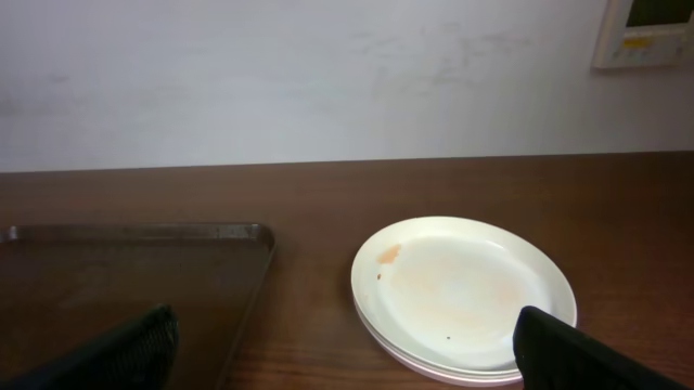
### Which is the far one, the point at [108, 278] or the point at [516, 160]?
The point at [516, 160].

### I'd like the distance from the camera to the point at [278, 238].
40.9 centimetres.

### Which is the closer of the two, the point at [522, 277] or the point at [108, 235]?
The point at [522, 277].

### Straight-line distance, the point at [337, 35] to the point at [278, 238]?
31.3 centimetres.

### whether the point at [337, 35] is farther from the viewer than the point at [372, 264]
Yes.

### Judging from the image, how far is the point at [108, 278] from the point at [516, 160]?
57.1 centimetres.

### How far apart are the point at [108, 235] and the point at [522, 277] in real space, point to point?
46.3 centimetres.

